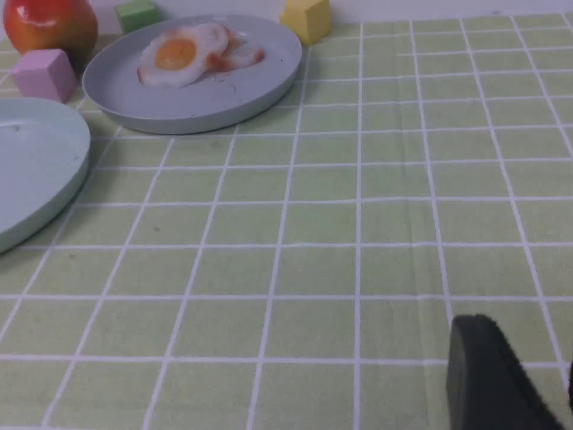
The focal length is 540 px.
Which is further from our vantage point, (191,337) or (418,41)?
(418,41)

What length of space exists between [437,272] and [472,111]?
0.554ft

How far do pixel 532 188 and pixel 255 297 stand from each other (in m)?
0.189

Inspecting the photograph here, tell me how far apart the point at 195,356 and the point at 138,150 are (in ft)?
0.647

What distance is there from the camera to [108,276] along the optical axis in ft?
1.064

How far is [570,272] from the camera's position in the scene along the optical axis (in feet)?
0.946

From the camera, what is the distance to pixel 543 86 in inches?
16.79

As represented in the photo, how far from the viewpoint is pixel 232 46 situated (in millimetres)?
514

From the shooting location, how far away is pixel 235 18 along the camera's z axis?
535 millimetres

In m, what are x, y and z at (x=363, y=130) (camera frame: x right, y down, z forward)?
(0.059, -0.064, 0.408)

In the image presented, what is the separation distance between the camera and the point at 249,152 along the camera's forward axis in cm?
40.3

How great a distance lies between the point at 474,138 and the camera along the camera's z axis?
0.386m

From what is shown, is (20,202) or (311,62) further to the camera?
(311,62)

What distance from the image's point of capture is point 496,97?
42.2cm

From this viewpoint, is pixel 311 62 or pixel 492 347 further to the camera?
pixel 311 62

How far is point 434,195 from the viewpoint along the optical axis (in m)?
0.345

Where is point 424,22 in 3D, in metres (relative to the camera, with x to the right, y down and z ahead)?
(0.136, -0.190, 0.532)

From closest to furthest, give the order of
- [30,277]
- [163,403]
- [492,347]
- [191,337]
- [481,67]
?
[492,347] < [163,403] < [191,337] < [30,277] < [481,67]

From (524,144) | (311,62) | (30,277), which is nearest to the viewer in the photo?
(30,277)

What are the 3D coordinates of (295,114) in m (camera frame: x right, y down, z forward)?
(0.008, -0.080, 0.434)

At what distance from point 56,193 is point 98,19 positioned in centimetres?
30.1

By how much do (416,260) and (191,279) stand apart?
0.428 ft

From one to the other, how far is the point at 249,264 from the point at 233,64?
0.793 ft
